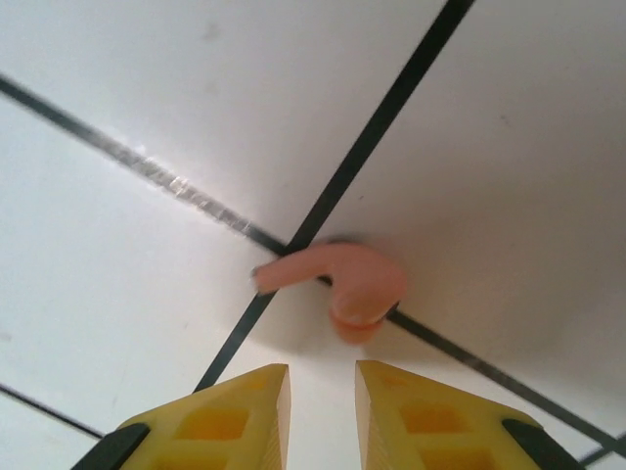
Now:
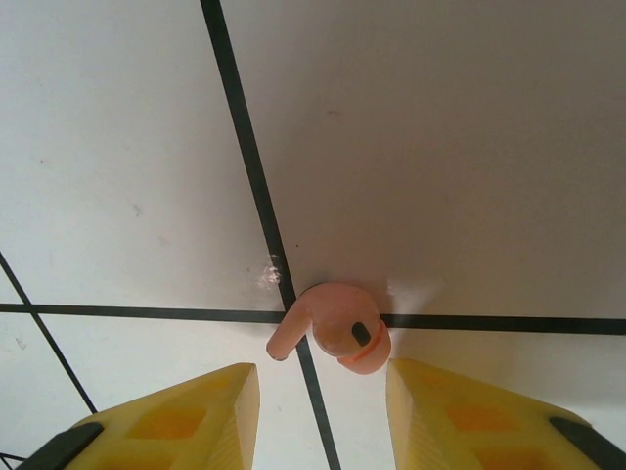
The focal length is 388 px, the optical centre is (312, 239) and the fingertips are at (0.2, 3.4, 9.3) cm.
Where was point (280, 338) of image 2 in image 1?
[275, 273]
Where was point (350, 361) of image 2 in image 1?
[345, 328]
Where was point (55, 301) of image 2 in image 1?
out of view
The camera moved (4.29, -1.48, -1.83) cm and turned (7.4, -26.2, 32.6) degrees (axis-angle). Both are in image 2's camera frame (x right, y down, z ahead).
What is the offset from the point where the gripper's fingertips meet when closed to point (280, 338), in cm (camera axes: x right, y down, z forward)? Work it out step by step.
In image 1: (275, 273)
Lens distortion: small
With the camera's turn undone = (275, 273) rotated by (-7.4, 26.2, -32.6) degrees = (493, 290)
Shift in x = 493 - 280 = 213 px
Pixels from centre = 493 - 312 = 181 px
Depth = (focal length * move right - pixels from centre * move ahead) / shift = (388 * 4.29 - 181 * (-1.83)) / 213 = (1664.52 - (-331.23)) / 213 = 1995.75 / 213 = 9.4 cm
Right of the camera = (x - centre x) * depth / focal length = (280 - 312) * 9.4 / 388 = -0.8 cm
Down from the camera = (y - centre y) * depth / focal length = (338 - 239) * 9.4 / 388 = 2.4 cm
Offset = (right, down, depth) - fingertips = (-0.8, 2.4, 9.4) - (0.2, 3.4, 9.3) = (-1.0, -1.0, 0.1) cm
Between the fingers? yes
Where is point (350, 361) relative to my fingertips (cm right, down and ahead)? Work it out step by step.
In image 1: (345, 328)
Lens distortion: small
With the camera's turn undone = (345, 328) rotated by (-7.4, 26.2, -32.6) degrees = (615, 306)
Shift in x = 615 - 350 = 265 px
Pixels from centre = 615 - 312 = 303 px
Depth = (focal length * move right - pixels from centre * move ahead) / shift = (388 * 4.29 - 303 * (-1.83)) / 265 = (1664.52 - (-554.49)) / 265 = 2219.01 / 265 = 8.4 cm
Right of the camera = (x - centre x) * depth / focal length = (350 - 312) * 8.4 / 388 = 0.8 cm
Down from the camera = (y - centre y) * depth / focal length = (361 - 239) * 8.4 / 388 = 2.6 cm
Offset = (right, down, depth) - fingertips = (0.8, 2.6, 8.4) - (0.2, 3.4, 9.3) = (0.6, -0.8, -0.9) cm
Between the fingers? maybe
